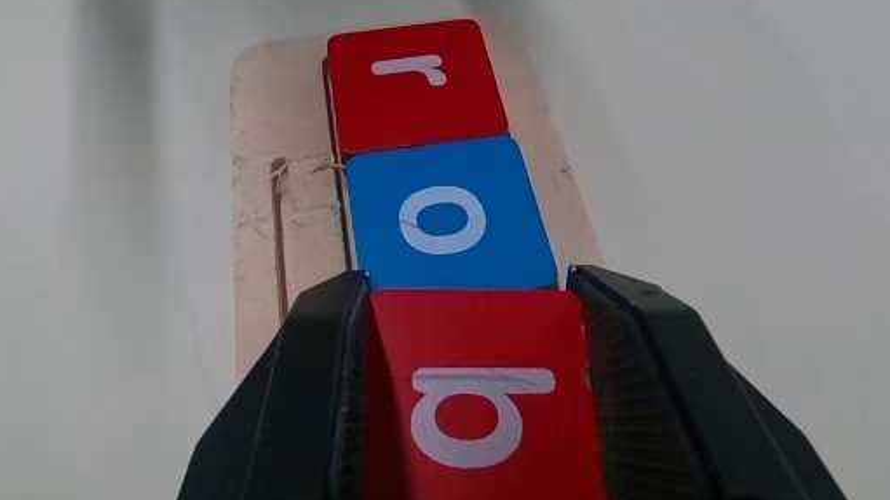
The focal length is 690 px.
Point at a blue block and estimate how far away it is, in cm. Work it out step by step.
Pixel: (448, 218)
Edges: (353, 231), (536, 210)
Span in pixels = √((536 − 353)² + (231 − 210)²) = 184 px
True span ≈ 3.1 cm
Depth = focal length × true span ÷ span in pixels = 690 × 3.1 ÷ 184 = 11.6 cm
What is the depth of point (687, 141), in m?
0.14
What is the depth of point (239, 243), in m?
0.12
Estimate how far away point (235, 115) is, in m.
0.14
